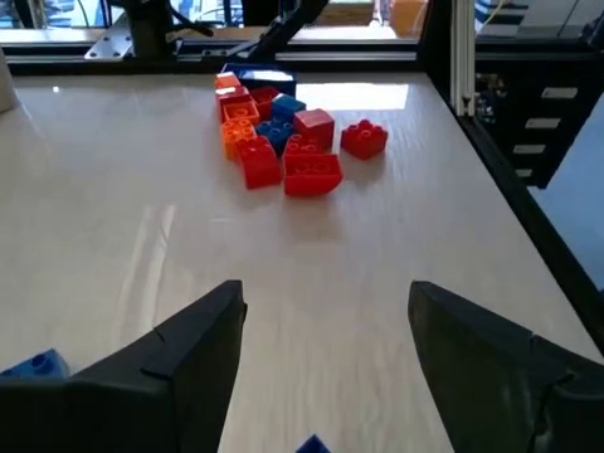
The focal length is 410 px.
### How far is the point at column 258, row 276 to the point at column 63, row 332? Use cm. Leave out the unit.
13.0

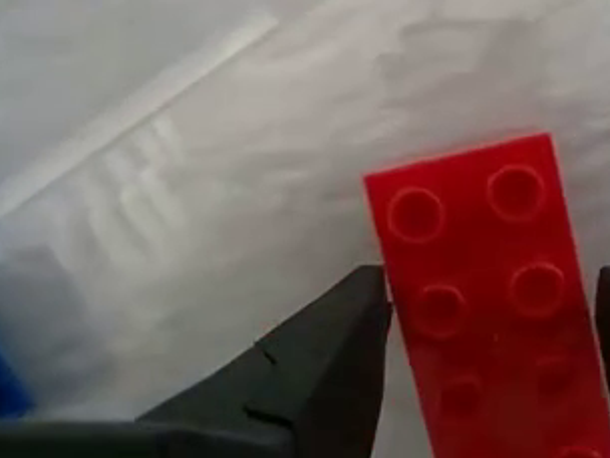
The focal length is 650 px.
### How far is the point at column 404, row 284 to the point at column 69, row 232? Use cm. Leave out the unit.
7.3

